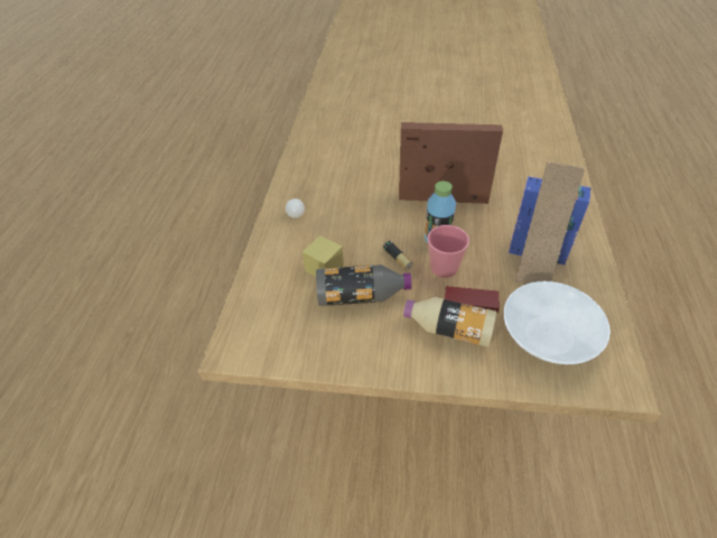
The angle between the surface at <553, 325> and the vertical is 90 degrees.
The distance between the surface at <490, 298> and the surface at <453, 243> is 0.127 m.
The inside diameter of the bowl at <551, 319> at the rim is 0.158 m.
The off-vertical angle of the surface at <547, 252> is 23 degrees.
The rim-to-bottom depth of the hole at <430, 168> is 0.011 m.
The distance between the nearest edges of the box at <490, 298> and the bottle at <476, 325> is 0.017 m.
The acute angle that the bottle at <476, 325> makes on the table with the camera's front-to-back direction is 69 degrees.
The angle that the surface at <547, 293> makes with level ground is 49 degrees.
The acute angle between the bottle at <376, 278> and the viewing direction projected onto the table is 89 degrees.
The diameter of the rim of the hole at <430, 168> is 0.020 m.
